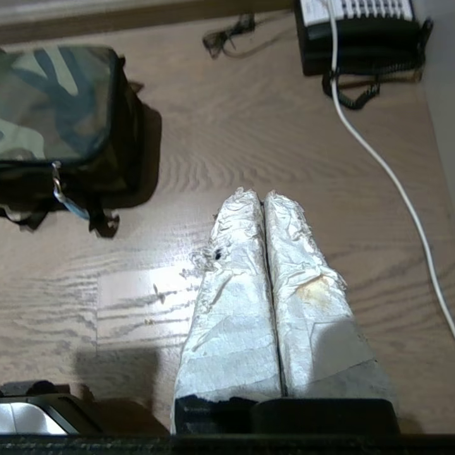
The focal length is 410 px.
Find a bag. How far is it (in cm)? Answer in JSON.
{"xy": [23, 125], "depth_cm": 57.7}
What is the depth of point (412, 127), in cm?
71.0
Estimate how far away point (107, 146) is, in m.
0.571
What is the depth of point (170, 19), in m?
0.796
